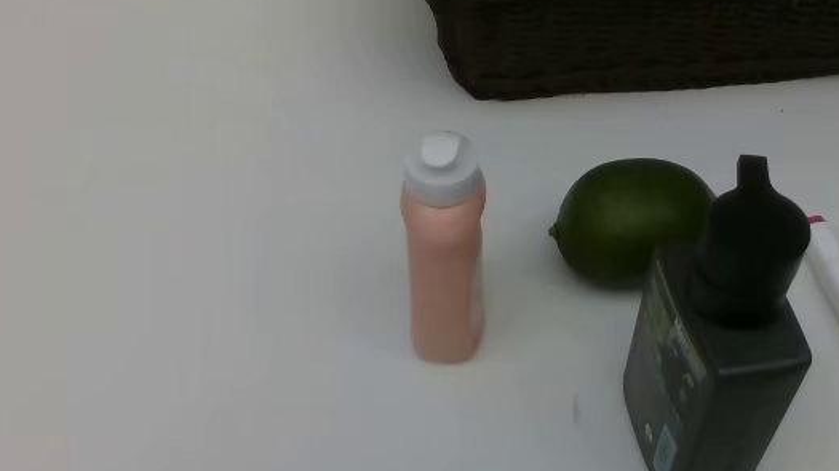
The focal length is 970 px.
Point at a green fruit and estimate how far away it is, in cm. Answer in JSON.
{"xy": [630, 205], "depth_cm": 43.1}
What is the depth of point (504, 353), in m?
0.442
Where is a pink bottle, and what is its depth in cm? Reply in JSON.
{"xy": [441, 189], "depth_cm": 35.1}
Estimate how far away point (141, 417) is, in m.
0.418
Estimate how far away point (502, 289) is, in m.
0.464
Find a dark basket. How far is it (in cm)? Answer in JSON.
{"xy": [545, 8], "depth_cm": 48.1}
